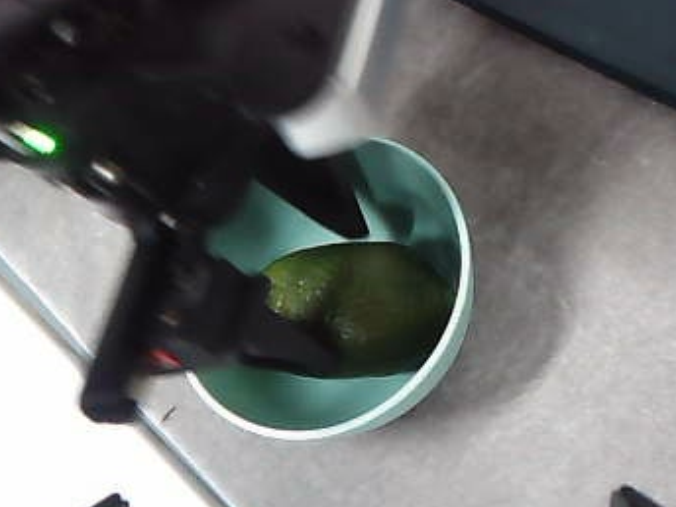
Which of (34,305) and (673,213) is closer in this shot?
(673,213)

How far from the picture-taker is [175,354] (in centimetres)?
25.8

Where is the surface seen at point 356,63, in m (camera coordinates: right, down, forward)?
(0.004, -0.043, 0.205)

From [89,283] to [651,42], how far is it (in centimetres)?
28.1

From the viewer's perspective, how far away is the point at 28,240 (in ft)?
1.537

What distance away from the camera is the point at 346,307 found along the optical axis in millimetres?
319

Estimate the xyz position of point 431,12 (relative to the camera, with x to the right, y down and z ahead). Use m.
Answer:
(0.044, -0.113, 0.422)

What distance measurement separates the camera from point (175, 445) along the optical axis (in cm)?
39.0

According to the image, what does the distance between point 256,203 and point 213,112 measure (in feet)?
0.413

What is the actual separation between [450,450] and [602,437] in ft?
0.188

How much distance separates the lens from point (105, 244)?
0.447 m

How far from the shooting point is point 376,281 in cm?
32.1

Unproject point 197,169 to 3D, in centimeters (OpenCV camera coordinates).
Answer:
(-3.9, -2.3, 24.9)

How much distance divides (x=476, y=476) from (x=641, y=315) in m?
0.087

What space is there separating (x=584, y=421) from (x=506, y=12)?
187mm

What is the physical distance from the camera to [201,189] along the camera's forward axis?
0.824ft

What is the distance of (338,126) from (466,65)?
0.208m

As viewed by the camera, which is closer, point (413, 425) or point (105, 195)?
point (105, 195)

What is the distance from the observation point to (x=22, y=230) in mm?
472

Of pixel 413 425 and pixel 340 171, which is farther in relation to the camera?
pixel 413 425

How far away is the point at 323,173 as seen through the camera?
31.3cm

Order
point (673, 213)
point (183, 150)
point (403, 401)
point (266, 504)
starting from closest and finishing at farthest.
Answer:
point (183, 150), point (403, 401), point (673, 213), point (266, 504)

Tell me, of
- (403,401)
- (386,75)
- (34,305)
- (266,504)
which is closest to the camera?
(386,75)
